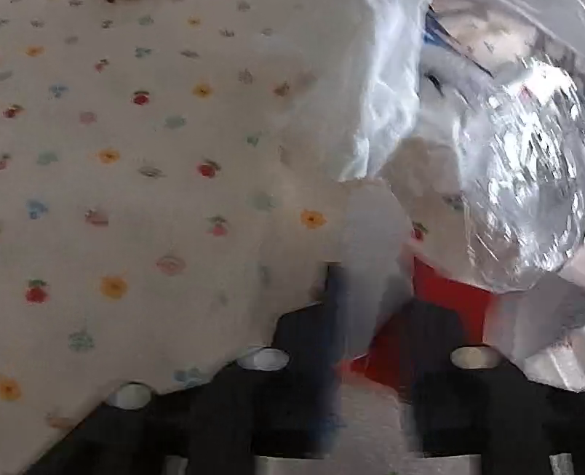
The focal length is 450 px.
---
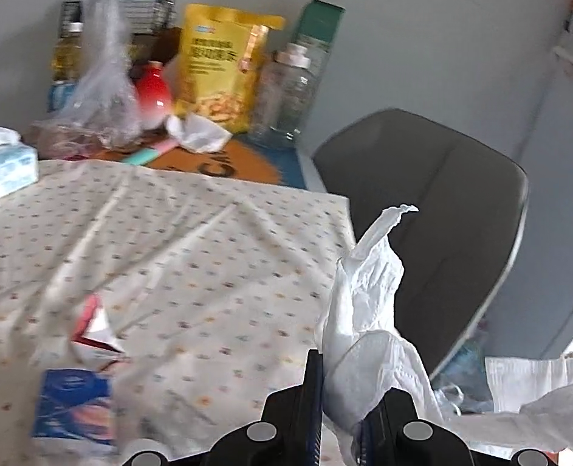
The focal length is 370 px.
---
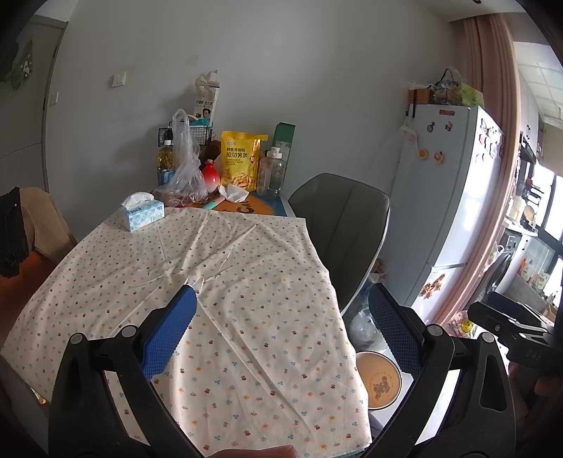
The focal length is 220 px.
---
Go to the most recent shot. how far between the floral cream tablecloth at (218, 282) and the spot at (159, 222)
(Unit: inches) 13.4
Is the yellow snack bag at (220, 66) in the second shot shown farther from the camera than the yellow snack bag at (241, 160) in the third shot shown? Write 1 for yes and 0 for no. 0
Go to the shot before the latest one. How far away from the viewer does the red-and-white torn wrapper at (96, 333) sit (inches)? 10.6
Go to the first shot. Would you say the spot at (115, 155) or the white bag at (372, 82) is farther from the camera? spot at (115, 155)
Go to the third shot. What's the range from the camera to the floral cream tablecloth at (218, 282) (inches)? 16.9
